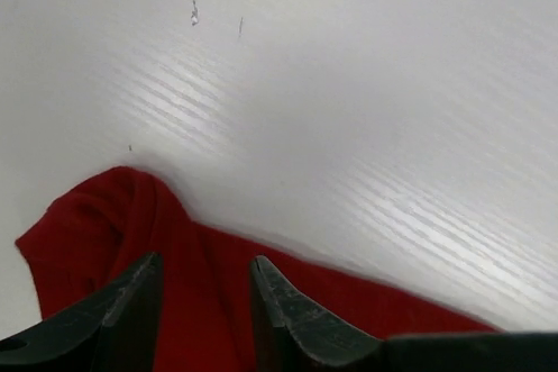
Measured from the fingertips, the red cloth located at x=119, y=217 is 5.9 centimeters away.
